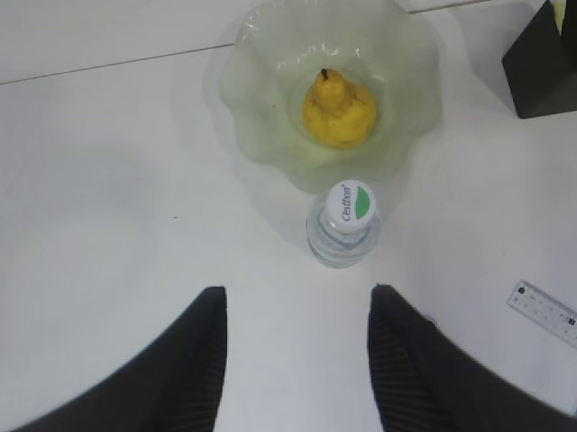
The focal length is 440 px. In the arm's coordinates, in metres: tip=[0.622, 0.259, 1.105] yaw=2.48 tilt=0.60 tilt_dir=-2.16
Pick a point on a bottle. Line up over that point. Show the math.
Bottle: at (343, 222)
Where the gripper would land: (309, 310)
Error right in the image: about 0.023 m
Error up in the image: about 0.055 m
Image right, in the arm's axes = (cos(yaw), sin(yaw)) = (cos(2.48), sin(2.48)) = (-0.789, 0.614)
Image up, in the arm's axes = (-sin(yaw), cos(yaw)) = (-0.614, -0.789)
Move = error right * image right + error up * image up = 0.023 * (-0.789, 0.614) + 0.055 * (-0.614, -0.789) = (-0.052, -0.029) m
Target = tip + move = (0.622, 0.259) + (-0.052, -0.029) = (0.570, 0.230) m
Distance to move = sqrt((-0.052)^2 + (-0.029)^2) = 0.060 m
Lined up to begin with (within 0.02 m)? 0.060 >= 0.02, so no
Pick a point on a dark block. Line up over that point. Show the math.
Dark block: at (539, 65)
Where the gripper would land: (309, 310)
Error right in the image: about 0.214 m
Error up in the image: about 0.223 m
Image right, in the arm's axes = (cos(yaw), sin(yaw)) = (cos(2.48), sin(2.48)) = (-0.789, 0.614)
Image up, in the arm's axes = (-sin(yaw), cos(yaw)) = (-0.614, -0.789)
Move = error right * image right + error up * image up = 0.214 * (-0.789, 0.614) + 0.223 * (-0.614, -0.789) = (-0.306, -0.045) m
Target = tip + move = (0.622, 0.259) + (-0.306, -0.045) = (0.316, 0.214) m
Distance to move = sqrt((-0.306)^2 + (-0.045)^2) = 0.309 m
Lined up to begin with (within 0.02 m)? 0.309 >= 0.02, so no
